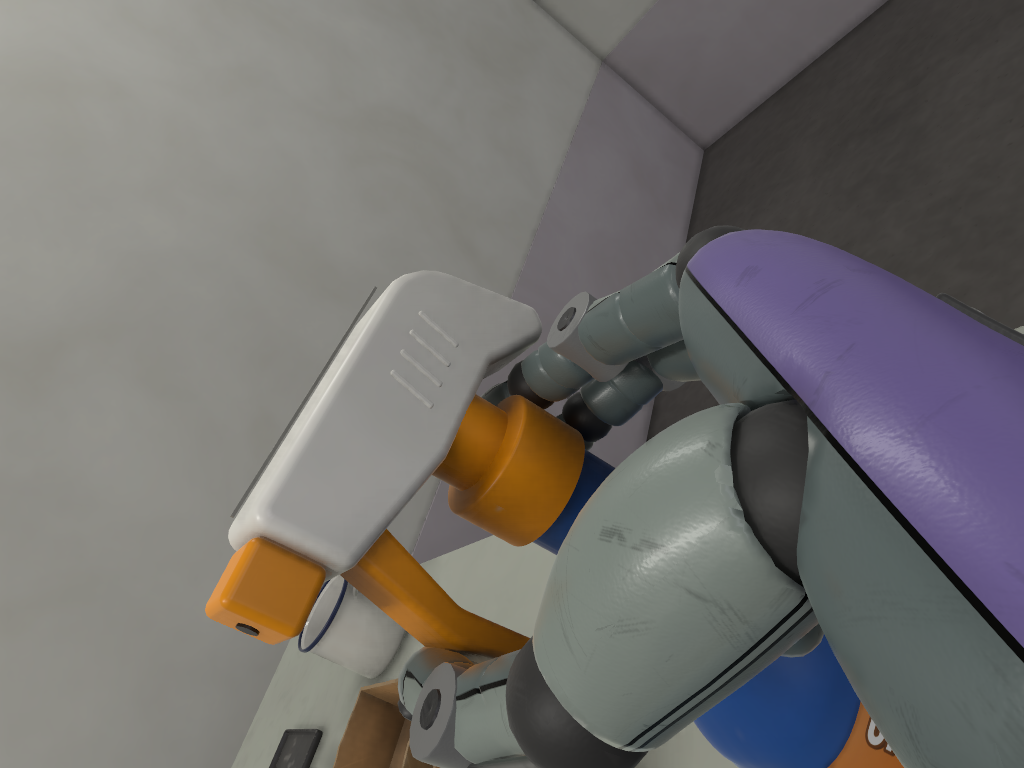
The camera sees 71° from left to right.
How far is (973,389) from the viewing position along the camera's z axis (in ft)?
0.22

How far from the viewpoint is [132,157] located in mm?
1532

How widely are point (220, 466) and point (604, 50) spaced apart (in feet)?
7.03

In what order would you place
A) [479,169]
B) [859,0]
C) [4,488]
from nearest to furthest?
[4,488] < [479,169] < [859,0]

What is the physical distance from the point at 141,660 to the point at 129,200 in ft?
2.99

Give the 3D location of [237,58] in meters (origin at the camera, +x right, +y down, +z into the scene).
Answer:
(-0.685, -0.812, 1.785)

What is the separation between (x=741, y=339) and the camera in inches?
3.78

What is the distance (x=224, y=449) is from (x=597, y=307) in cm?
139.3

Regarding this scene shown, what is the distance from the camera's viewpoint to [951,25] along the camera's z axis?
194.5 centimetres

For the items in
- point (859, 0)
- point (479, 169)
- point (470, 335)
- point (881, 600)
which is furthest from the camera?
point (859, 0)

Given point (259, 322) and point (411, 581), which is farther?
point (259, 322)

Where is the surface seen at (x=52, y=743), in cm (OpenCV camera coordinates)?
(-70.7, 55.3, 110.1)

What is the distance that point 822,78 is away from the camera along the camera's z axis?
2.40 m

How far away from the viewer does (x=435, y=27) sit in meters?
2.26

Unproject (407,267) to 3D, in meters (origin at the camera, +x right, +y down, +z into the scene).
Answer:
(-0.268, -0.299, 1.838)

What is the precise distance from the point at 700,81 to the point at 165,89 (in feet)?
6.21

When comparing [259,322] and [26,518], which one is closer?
[26,518]

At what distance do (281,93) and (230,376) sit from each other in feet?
2.64

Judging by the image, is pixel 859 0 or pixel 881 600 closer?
pixel 881 600

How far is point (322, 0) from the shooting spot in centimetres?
202.7

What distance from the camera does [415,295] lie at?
0.17m

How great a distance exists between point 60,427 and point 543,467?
136.8 centimetres

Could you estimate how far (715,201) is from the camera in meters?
2.57
